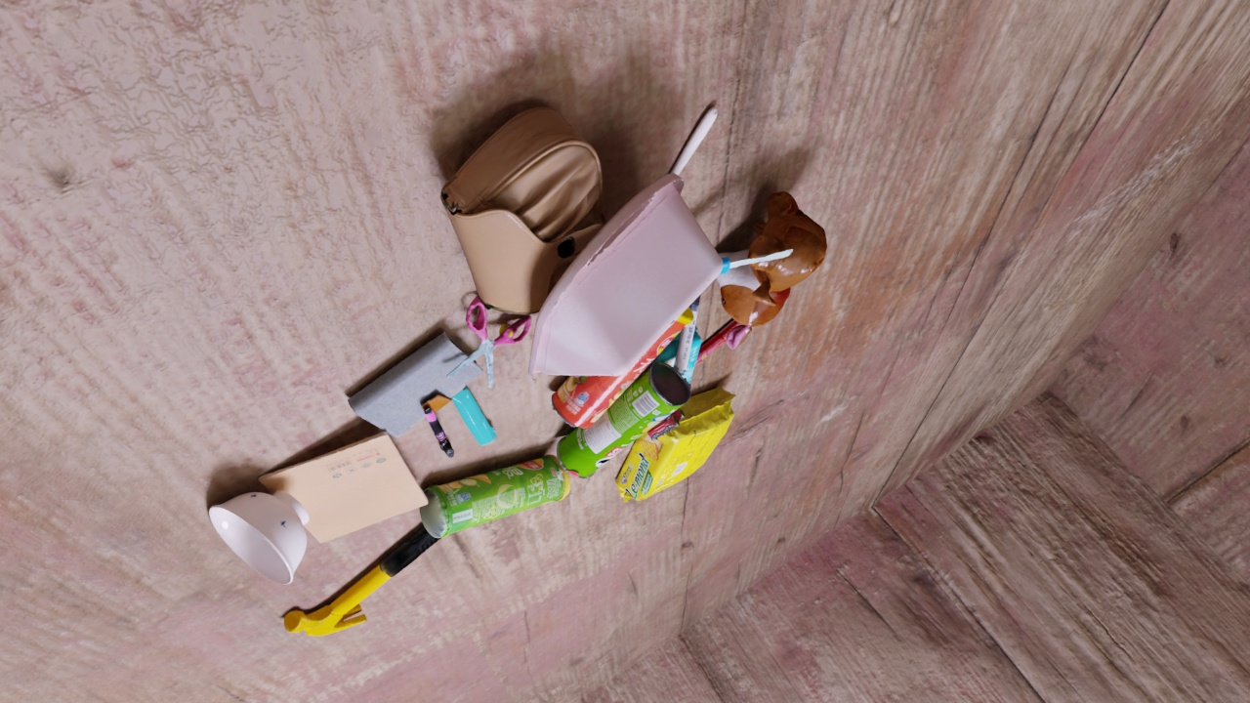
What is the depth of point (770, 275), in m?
1.10
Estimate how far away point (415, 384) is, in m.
0.98
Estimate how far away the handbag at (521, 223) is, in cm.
84.0
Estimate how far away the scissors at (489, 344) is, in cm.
99.9
